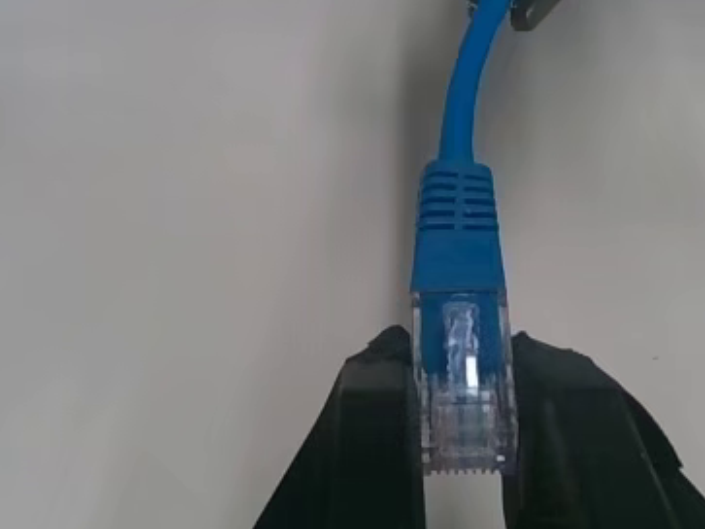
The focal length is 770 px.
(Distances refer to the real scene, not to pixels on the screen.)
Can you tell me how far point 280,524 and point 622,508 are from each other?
3.0 cm

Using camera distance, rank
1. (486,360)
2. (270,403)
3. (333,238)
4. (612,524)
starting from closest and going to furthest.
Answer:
(612,524) → (486,360) → (270,403) → (333,238)

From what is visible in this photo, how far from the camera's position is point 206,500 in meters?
0.15

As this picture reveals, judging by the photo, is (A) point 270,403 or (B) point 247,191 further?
(B) point 247,191

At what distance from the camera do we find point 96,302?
191 mm

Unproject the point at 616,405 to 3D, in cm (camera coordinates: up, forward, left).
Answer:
(-1.4, 7.5, -2.7)

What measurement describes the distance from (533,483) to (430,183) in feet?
0.14

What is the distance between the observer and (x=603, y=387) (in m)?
0.08

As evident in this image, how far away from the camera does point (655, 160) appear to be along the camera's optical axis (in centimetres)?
19.9

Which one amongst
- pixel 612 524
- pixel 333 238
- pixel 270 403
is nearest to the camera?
pixel 612 524

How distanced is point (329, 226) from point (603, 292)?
0.07m

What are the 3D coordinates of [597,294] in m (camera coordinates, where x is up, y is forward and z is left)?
(-0.007, 0.171, -0.056)

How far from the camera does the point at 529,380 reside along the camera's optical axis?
8.2 centimetres

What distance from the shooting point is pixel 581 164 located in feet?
0.66

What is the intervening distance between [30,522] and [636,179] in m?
0.16

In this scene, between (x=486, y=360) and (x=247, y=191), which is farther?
(x=247, y=191)

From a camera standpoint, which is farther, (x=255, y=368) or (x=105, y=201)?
(x=105, y=201)

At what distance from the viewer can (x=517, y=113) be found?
21.9 centimetres

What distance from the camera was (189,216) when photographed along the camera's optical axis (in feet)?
0.68

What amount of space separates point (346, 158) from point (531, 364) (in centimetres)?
13.8

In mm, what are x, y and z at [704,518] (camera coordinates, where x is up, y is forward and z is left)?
(-22, 63, -30)

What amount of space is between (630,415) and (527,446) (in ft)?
0.04

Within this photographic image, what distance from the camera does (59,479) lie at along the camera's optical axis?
0.518 feet
